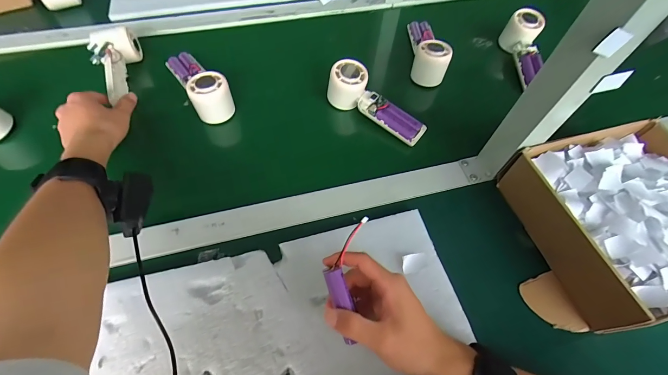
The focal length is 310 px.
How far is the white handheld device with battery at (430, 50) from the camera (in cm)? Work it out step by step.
Edge pixels: (425, 20), (429, 87)
Actual size ~ 11.9 cm
Size in the image = sqrt((429 - 425)**2 + (87 - 20)**2) = 67 px
Distance = focal length * actual size / size in the image = 310 * 11.9 / 67 = 55.1 cm
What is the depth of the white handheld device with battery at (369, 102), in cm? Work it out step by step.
Edge pixels: (331, 66), (413, 146)
Actual size ~ 17.5 cm
Size in the image = sqrt((413 - 331)**2 + (146 - 66)**2) = 115 px
Distance = focal length * actual size / size in the image = 310 * 17.5 / 115 = 47.2 cm
